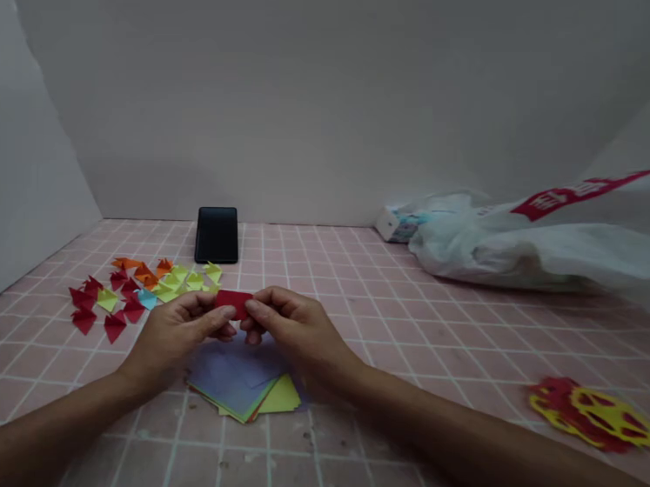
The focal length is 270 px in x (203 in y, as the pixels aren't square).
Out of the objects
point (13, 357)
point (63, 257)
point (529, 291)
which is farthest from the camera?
point (529, 291)

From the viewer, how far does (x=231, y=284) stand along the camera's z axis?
1.310 ft

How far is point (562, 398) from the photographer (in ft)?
1.17

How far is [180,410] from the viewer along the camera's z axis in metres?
0.21

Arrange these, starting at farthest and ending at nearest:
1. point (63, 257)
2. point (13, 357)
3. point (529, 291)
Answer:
1. point (529, 291)
2. point (63, 257)
3. point (13, 357)

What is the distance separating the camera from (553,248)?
467mm

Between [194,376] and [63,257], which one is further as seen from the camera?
[63,257]

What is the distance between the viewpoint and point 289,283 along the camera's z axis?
443mm

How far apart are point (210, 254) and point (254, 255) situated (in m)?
0.08

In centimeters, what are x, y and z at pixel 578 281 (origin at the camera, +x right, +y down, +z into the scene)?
(34.7, 7.9, 55.3)

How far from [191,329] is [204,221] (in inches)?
13.30

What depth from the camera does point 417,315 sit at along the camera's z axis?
437 millimetres

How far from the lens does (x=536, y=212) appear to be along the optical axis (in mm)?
551

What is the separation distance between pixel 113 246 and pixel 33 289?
17.3 centimetres

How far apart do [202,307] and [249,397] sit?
0.407 ft

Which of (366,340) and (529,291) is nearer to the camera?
(366,340)

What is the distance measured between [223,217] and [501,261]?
0.44m

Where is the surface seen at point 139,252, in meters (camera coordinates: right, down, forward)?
(-0.340, 0.019, 0.430)

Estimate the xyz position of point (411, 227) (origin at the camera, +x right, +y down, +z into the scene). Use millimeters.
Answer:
(147, -36, 606)

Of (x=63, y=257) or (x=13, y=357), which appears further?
(x=63, y=257)

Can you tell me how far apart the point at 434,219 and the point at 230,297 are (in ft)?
1.48

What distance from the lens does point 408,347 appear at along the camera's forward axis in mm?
374

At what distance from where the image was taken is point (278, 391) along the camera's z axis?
256mm
